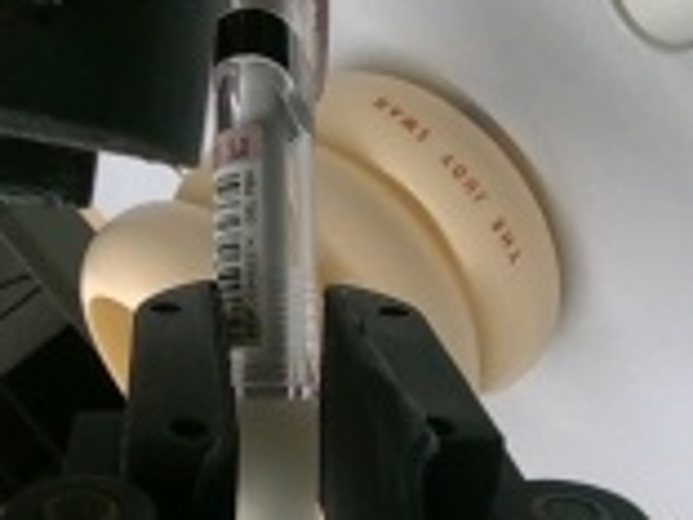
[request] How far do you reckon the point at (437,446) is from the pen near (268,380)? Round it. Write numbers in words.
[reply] one inch
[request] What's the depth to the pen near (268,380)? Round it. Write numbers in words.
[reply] four inches
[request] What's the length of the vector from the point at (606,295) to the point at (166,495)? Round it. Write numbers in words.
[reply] eight inches
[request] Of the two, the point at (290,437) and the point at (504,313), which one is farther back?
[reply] the point at (504,313)
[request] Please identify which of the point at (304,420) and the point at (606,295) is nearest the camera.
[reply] the point at (304,420)
